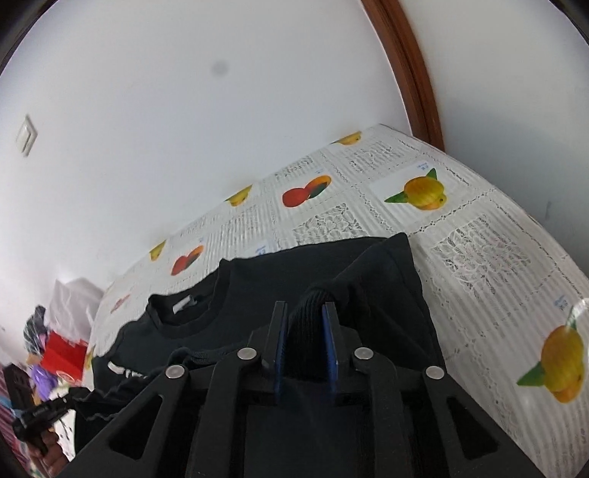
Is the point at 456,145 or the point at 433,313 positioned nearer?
the point at 433,313

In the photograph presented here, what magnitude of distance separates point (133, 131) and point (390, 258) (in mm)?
495

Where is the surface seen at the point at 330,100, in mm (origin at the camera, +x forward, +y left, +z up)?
(397, -67, 272)

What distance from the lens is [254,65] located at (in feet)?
1.10

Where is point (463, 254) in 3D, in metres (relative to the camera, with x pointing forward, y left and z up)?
(0.164, -0.146, -0.012)

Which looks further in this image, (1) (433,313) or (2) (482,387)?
(1) (433,313)

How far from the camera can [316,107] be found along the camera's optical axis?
0.40m

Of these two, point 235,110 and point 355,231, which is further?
point 235,110

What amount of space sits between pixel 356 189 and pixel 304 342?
0.774ft

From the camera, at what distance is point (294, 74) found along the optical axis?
35.8 centimetres

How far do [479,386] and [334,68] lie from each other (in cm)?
50.2

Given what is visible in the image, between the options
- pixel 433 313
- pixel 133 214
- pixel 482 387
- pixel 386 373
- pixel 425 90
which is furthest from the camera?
pixel 133 214

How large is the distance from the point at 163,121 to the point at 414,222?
1.490 ft

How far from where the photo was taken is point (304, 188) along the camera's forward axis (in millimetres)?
357

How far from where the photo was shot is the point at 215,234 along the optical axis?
0.40 meters

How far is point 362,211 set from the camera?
0.860ft

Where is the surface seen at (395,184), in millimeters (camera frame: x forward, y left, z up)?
(267, -124, 69)

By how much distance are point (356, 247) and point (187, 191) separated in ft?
1.27

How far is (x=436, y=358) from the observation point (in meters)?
0.11

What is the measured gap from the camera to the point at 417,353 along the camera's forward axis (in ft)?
0.37

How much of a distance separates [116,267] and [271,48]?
25.74 inches

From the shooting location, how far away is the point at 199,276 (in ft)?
1.09

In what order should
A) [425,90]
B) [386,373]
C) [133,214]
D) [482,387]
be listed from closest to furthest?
[386,373]
[482,387]
[425,90]
[133,214]
